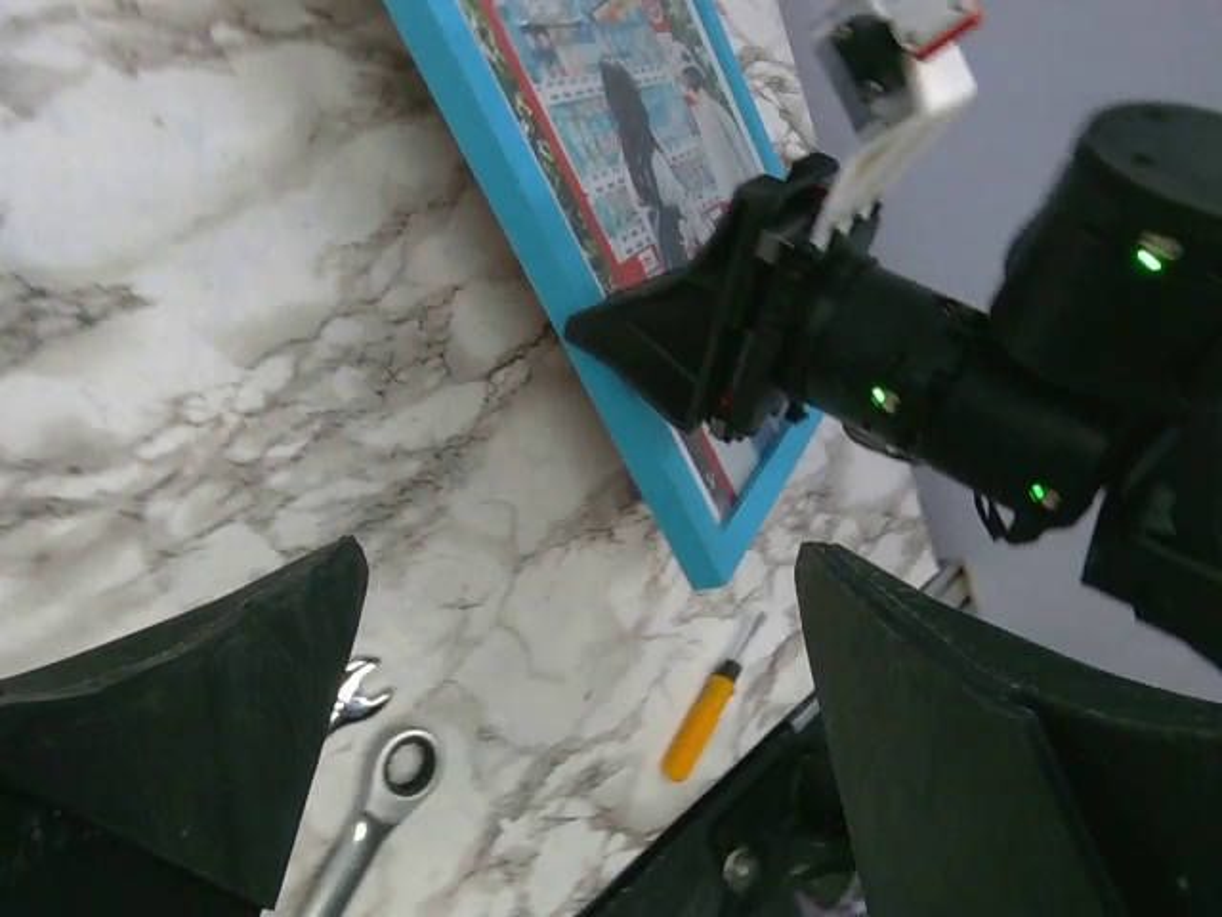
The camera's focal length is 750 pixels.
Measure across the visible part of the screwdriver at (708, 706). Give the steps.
Actual span ~ 13.5 cm
Endpoints: (670, 779), (758, 613)
Span in pixels = sqrt((758 - 670)**2 + (779 - 613)**2) = 188 px
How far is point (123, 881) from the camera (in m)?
0.07
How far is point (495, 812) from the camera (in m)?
0.40
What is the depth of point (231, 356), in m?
0.34
